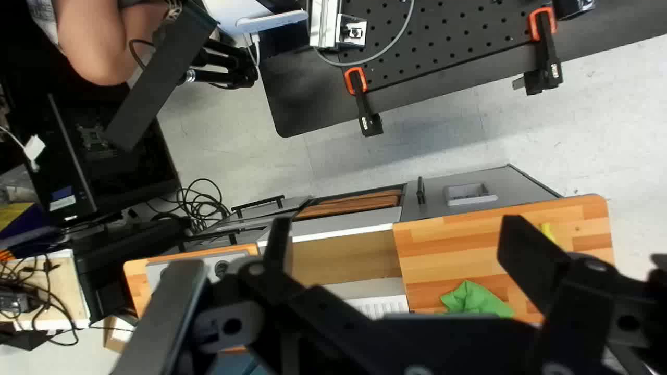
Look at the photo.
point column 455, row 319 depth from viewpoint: 0.096 meters.
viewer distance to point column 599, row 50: 0.561 meters.
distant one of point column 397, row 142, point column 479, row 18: Point column 397, row 142.
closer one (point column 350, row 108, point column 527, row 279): Point column 527, row 279.
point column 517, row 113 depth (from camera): 1.262 meters.
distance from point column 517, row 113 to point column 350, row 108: 0.823 meters.
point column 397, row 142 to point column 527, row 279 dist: 1.274 meters.
